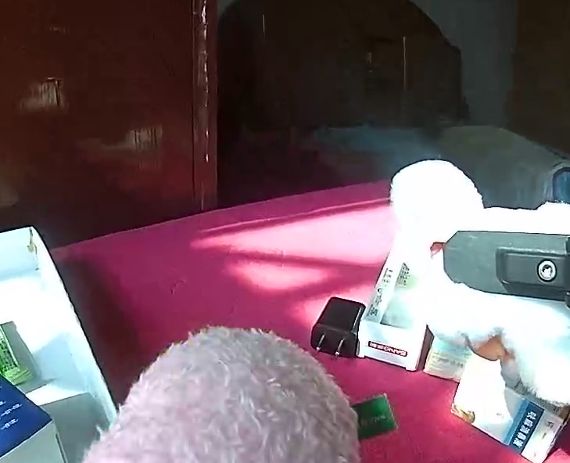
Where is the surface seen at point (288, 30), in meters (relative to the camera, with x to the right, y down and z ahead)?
(0.036, -0.878, 1.966)

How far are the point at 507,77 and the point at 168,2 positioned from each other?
142.28 inches

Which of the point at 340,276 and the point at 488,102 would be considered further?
the point at 488,102

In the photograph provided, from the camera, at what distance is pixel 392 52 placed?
7.794ft

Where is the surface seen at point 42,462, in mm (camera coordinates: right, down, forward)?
(-101, 94, 165)

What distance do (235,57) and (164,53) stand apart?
149.6 cm

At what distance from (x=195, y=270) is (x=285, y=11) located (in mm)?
1834

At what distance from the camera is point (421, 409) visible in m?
0.268

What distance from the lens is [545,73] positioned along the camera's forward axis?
3.236 m

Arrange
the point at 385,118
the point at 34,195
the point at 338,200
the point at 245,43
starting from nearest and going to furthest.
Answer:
1. the point at 34,195
2. the point at 338,200
3. the point at 245,43
4. the point at 385,118

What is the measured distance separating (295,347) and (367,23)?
242.7cm

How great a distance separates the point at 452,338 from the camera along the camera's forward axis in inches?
5.80

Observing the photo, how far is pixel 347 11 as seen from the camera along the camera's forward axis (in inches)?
84.51

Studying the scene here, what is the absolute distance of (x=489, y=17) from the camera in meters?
3.015

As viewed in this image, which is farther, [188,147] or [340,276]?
[188,147]

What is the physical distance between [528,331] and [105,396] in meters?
0.185

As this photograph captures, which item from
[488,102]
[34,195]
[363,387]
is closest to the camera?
[363,387]

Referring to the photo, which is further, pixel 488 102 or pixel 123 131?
pixel 488 102

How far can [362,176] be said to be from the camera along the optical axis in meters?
1.577

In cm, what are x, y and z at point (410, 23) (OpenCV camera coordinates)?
(70.6, -116.1, 242.5)

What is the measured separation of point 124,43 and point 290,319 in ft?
0.994

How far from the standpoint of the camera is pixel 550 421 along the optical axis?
21.8 centimetres

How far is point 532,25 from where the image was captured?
320.7 centimetres
